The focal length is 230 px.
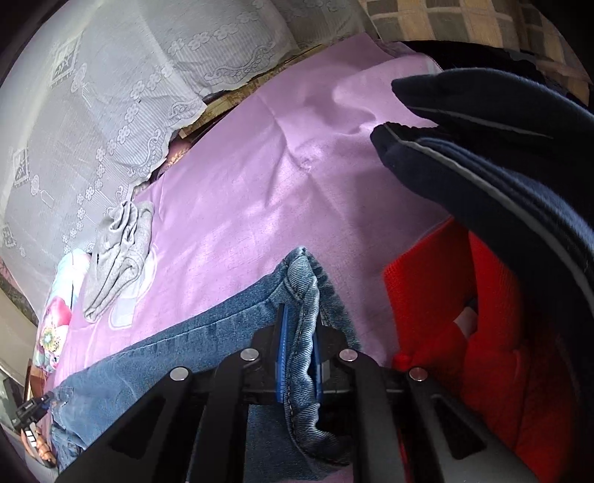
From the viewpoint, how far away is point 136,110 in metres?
0.36

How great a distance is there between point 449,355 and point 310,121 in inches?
10.88

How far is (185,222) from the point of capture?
0.955 ft

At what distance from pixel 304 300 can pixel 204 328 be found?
0.08 meters

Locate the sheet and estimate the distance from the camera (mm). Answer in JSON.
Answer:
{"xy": [260, 167], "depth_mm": 258}

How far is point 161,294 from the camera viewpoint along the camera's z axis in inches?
8.92

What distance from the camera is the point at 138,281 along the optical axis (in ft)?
0.96

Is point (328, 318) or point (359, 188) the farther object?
point (359, 188)

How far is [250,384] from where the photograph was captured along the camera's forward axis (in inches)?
2.55

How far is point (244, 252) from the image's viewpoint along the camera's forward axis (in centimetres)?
19.9

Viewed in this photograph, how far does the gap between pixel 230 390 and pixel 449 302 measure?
8.3cm

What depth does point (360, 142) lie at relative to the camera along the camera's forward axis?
0.614ft

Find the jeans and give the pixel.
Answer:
(186, 342)

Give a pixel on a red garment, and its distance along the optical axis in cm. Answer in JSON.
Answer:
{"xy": [446, 316], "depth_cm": 7.4}

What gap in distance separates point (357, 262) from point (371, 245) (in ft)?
0.04

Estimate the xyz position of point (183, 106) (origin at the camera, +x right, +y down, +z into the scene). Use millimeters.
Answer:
(-249, -318, 374)

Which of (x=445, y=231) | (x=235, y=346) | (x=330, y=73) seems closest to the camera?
(x=445, y=231)

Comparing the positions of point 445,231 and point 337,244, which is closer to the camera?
point 445,231

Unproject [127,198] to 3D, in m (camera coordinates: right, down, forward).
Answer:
(-0.518, -0.165, 0.535)

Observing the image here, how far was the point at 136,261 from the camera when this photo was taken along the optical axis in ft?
1.04
